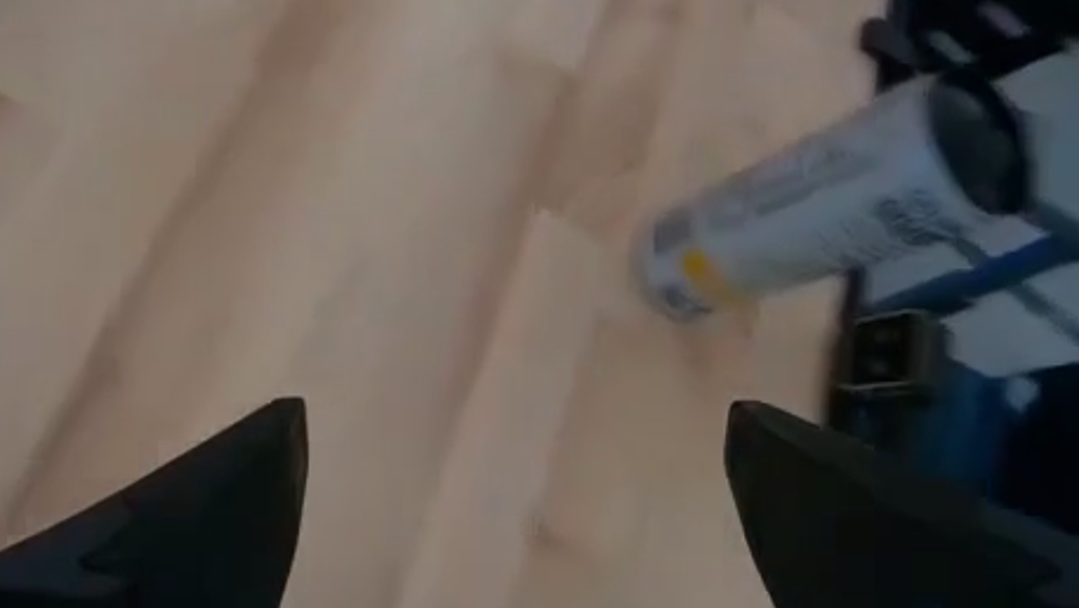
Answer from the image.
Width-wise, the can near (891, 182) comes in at 2 inches.
